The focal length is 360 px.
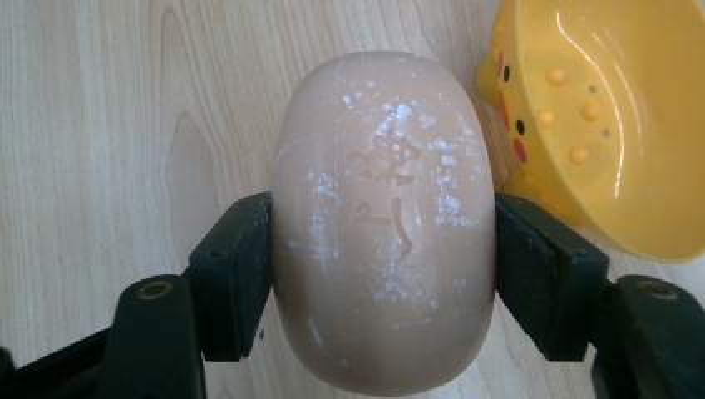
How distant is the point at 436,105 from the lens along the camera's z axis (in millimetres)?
84

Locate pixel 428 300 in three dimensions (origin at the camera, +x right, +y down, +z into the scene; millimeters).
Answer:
(16, 21, 76)

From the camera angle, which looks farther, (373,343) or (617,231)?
(617,231)

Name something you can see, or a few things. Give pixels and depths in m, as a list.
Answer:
- yellow dish [606, 117]: 0.148 m

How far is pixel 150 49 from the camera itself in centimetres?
18.1

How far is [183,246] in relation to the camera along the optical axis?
16.4 centimetres

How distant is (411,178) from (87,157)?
0.168m

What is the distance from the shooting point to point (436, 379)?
0.261ft

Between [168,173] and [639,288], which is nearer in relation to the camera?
[639,288]

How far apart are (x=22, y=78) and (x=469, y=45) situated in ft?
0.736

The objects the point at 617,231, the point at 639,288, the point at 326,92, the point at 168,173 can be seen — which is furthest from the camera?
the point at 168,173

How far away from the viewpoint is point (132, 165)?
0.559 feet

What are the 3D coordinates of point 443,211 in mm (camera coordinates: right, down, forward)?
(20, 3, 79)

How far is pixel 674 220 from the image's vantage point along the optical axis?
0.126 meters

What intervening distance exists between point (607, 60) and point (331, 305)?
154mm

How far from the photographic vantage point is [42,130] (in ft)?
0.566

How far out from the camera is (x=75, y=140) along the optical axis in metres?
0.172
